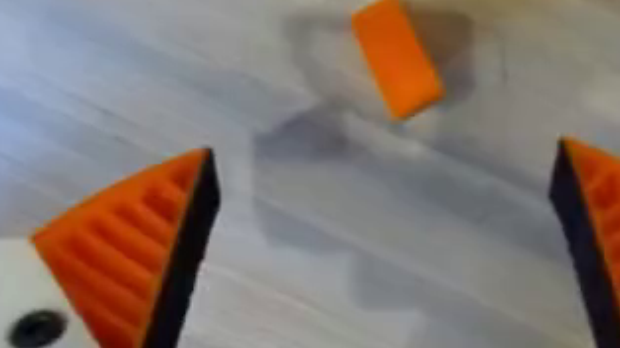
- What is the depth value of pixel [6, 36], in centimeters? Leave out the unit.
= 33.9
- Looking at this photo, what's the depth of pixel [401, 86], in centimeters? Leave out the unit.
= 24.0
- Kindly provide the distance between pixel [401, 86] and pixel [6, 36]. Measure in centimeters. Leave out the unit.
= 19.8
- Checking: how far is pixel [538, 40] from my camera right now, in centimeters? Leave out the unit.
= 31.2
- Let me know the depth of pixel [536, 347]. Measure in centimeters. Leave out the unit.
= 34.6
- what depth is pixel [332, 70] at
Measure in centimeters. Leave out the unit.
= 32.6
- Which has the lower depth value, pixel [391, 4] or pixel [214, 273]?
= pixel [391, 4]
